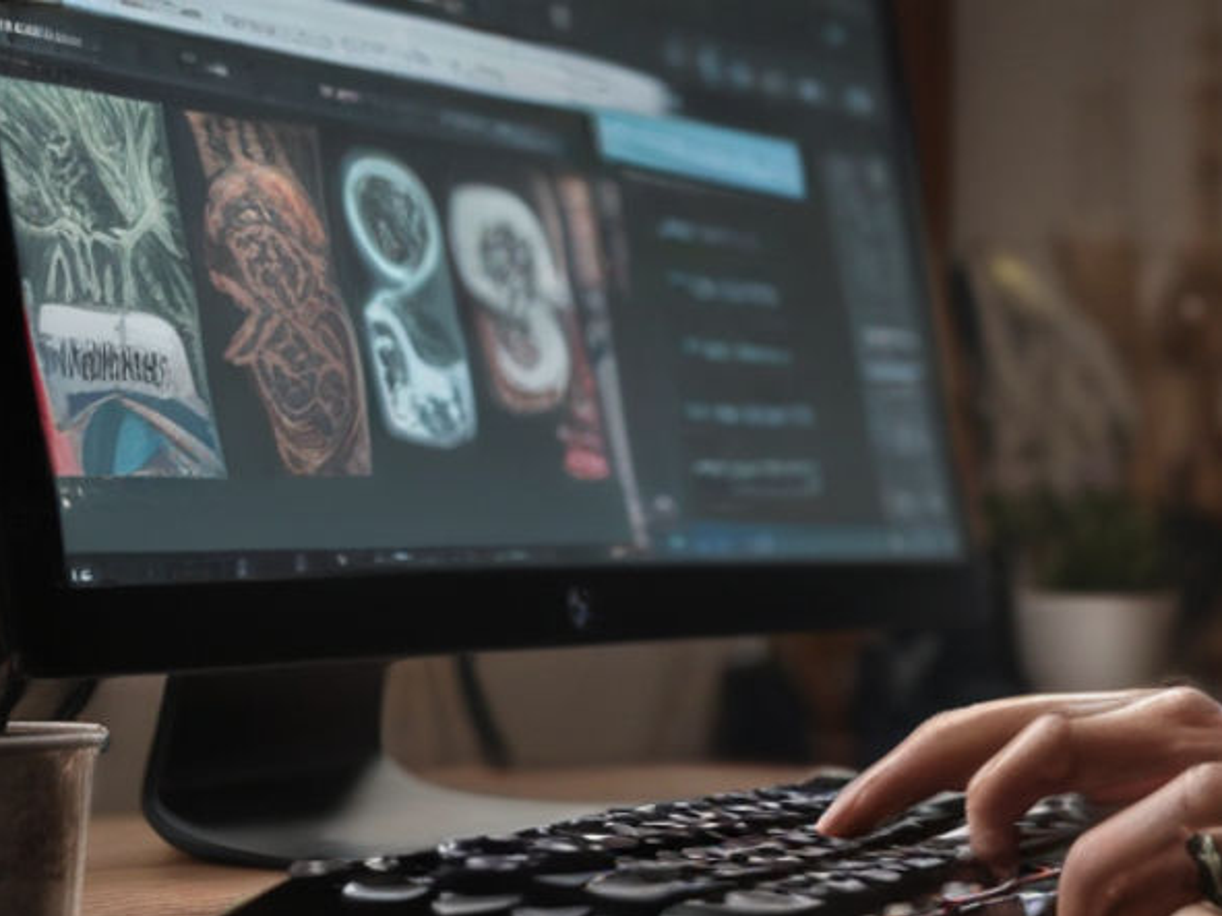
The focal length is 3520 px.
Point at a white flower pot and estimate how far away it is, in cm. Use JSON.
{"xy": [1092, 639], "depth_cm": 289.2}
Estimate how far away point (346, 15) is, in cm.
145.7
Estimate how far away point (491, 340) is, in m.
1.51
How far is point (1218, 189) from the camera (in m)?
3.14
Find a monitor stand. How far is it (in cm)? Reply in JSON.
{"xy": [300, 772], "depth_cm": 150.9}
